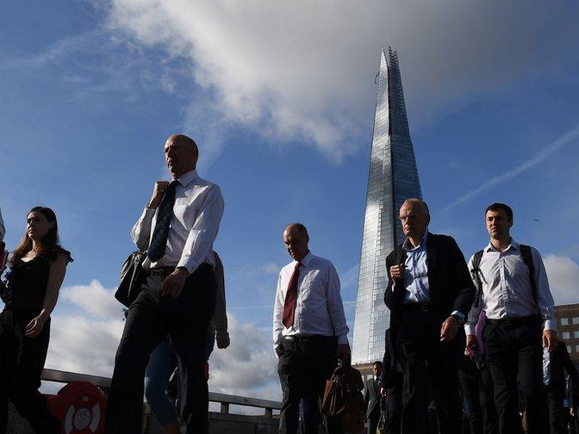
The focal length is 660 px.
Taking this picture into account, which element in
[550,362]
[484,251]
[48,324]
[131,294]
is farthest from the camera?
[550,362]

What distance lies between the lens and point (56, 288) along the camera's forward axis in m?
5.39

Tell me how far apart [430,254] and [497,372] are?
3.88 feet

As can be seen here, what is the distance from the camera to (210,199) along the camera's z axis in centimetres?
443

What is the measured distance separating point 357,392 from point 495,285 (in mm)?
1615

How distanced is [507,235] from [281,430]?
2742mm

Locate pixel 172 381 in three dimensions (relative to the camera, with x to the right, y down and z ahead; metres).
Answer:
(-1.19, 1.67, 6.80)

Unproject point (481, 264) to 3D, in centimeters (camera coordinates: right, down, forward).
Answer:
(180, 45, 618)

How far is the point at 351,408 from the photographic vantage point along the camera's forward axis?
6.09m

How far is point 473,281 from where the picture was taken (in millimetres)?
5950

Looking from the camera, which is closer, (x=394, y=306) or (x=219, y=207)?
(x=219, y=207)

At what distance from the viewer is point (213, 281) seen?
4.35 metres

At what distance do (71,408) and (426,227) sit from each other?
4017 mm

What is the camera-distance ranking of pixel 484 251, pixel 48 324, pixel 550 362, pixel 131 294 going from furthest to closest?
pixel 550 362
pixel 484 251
pixel 48 324
pixel 131 294

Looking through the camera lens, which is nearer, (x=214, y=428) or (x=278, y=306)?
(x=278, y=306)

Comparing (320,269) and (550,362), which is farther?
(550,362)

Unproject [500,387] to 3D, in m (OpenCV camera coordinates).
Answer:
(1.79, 1.45, 5.62)

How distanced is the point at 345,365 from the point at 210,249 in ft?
8.47

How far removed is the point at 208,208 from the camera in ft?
14.3

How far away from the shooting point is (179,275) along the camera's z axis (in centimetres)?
391

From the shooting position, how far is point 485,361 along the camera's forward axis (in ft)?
19.4

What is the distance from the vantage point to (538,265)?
19.3ft

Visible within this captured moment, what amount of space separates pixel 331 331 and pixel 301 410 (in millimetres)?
797
